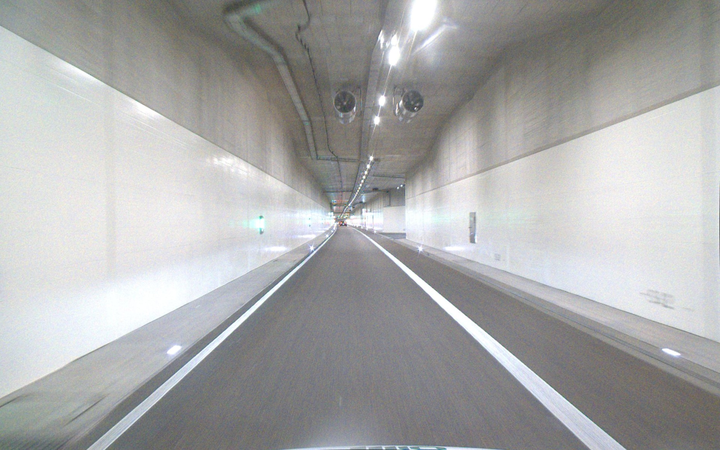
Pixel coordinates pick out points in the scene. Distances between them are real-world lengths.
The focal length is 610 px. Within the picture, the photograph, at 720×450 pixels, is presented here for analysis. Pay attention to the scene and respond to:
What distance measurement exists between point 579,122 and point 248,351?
8.19 metres

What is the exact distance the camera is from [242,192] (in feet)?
53.5

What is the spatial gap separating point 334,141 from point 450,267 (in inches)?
577

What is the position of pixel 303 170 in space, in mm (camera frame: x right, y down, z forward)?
(-4063, -3139, 39555)

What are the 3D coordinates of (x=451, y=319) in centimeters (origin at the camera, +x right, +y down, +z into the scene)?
(132, 145, 936)

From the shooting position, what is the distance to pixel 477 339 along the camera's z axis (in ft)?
25.5

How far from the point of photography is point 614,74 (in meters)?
10.4

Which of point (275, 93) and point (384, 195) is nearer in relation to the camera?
point (275, 93)

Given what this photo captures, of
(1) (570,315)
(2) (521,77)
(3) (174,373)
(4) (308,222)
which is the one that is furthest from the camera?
(4) (308,222)

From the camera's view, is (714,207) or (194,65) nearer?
(714,207)

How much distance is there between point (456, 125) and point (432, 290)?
13.7 meters

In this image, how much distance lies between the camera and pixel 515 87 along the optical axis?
16.6 meters

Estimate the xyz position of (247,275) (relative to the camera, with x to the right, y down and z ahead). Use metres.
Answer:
(-3.18, 1.39, 16.26)

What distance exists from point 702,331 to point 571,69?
6.26 m

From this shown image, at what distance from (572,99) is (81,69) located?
938cm

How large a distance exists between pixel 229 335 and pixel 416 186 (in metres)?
34.0

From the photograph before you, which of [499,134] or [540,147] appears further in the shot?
[499,134]

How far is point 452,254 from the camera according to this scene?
25.2 metres

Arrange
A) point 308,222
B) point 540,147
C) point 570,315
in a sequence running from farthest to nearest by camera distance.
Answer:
point 308,222, point 540,147, point 570,315

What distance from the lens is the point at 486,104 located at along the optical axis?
788 inches

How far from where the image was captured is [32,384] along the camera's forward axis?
215 inches

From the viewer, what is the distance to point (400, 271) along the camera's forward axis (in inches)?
693

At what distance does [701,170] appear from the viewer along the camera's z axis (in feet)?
26.0
